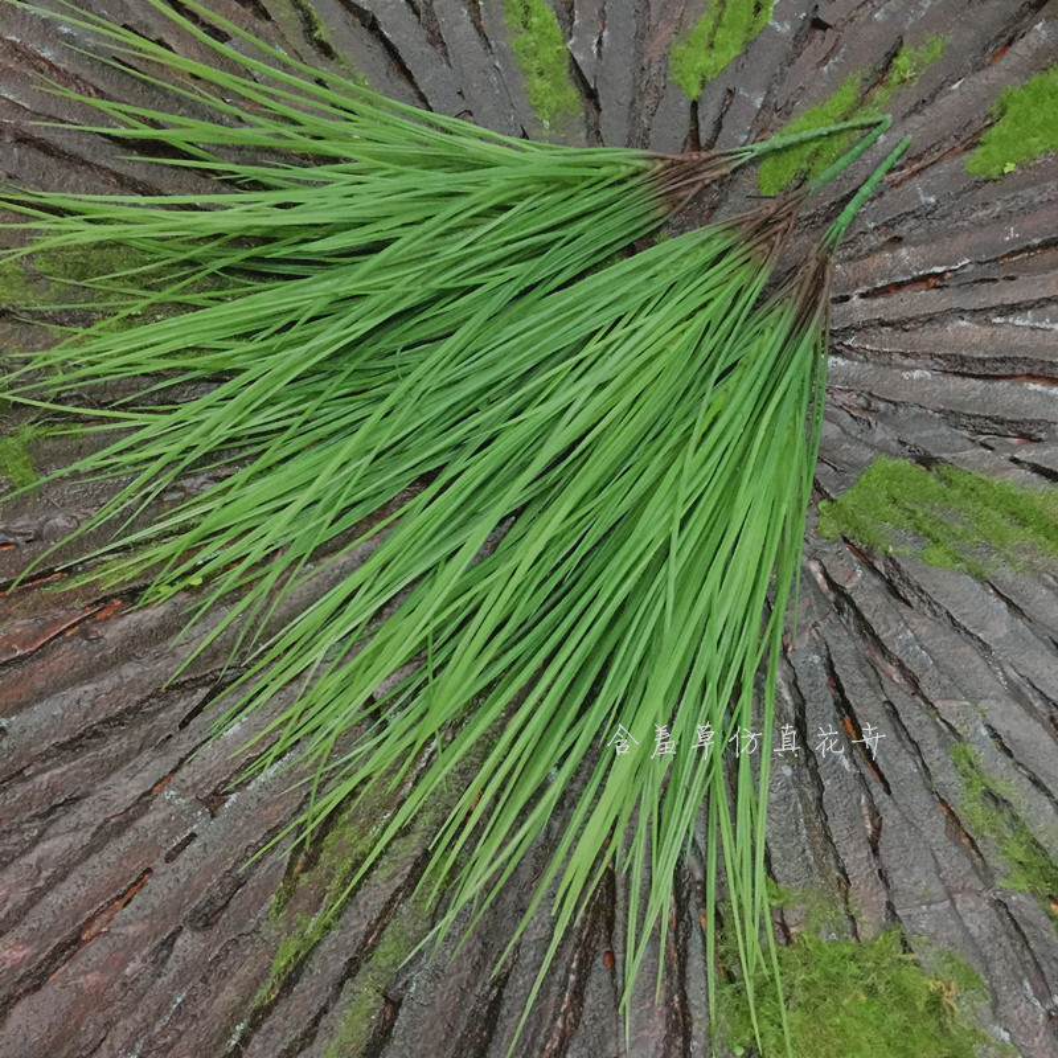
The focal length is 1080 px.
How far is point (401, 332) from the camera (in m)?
0.491
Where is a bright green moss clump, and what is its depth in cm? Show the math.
Location: (843, 111)
Edges: (759, 187), (942, 37)
Apparent span = √((942 − 759)² + (187 − 37)²) = 237 px
True span ≈ 11.0 cm
Depth = focal length × true span / apparent span = 1080 × 11.0 / 237 = 50.1 cm
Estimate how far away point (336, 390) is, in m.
0.483
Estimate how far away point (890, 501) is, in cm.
48.6
